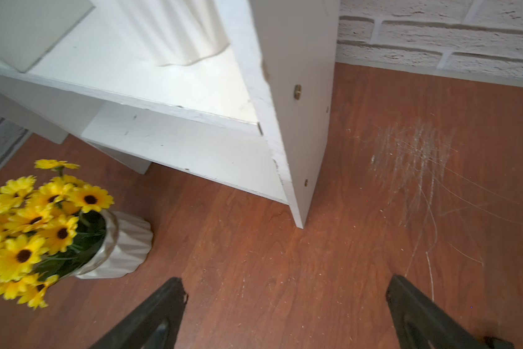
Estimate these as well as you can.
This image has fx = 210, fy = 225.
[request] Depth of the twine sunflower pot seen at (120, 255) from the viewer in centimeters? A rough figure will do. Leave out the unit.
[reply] 29
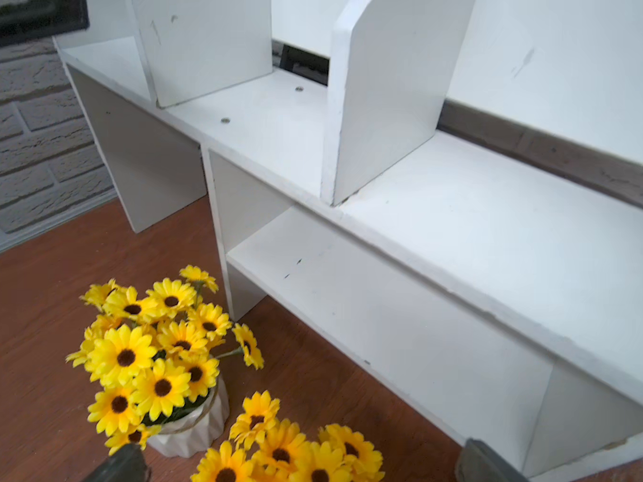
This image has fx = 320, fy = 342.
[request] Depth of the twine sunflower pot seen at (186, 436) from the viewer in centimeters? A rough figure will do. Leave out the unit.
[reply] 29
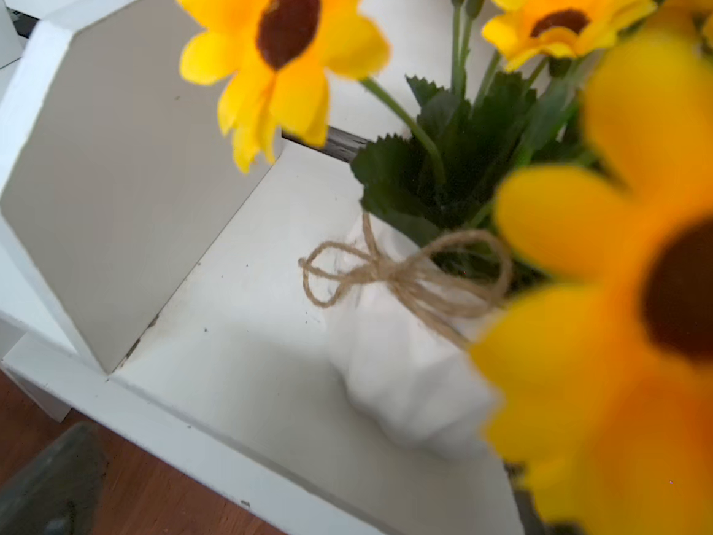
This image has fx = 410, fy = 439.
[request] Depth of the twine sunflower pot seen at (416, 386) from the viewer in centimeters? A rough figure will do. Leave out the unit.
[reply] 12
